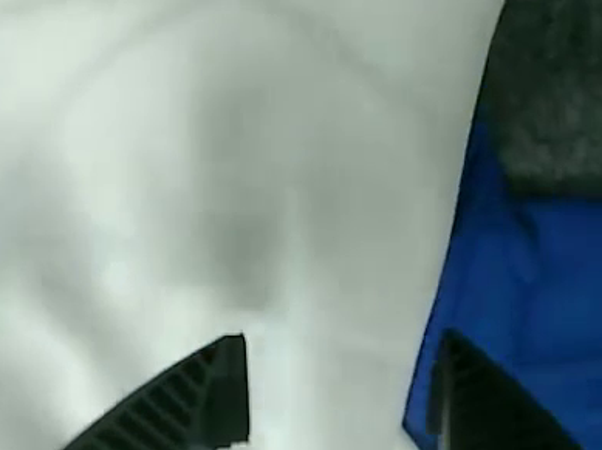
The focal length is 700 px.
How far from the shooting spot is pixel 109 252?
129mm

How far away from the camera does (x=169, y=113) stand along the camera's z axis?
4.96 inches

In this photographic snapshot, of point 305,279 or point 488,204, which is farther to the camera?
point 488,204

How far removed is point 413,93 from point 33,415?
92 mm

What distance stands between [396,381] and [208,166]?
0.059 meters

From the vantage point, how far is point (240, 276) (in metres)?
0.134

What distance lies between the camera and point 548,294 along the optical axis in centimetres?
16.6

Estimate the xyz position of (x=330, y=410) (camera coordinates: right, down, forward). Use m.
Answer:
(0.006, 0.037, 0.140)

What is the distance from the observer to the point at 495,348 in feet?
0.535

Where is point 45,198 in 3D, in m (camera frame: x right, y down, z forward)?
(-0.046, -0.005, 0.125)

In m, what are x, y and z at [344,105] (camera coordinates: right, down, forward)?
(0.008, -0.022, 0.131)

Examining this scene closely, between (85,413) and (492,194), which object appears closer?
(85,413)

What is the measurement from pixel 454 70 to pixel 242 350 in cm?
6.5

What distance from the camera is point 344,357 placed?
5.46 inches

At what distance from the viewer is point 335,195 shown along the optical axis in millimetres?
134

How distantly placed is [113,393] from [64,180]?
4.2 cm

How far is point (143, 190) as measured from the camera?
0.128 metres

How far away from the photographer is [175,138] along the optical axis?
0.127 metres

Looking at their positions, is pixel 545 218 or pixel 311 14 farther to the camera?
pixel 545 218

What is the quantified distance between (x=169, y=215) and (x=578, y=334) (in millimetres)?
101
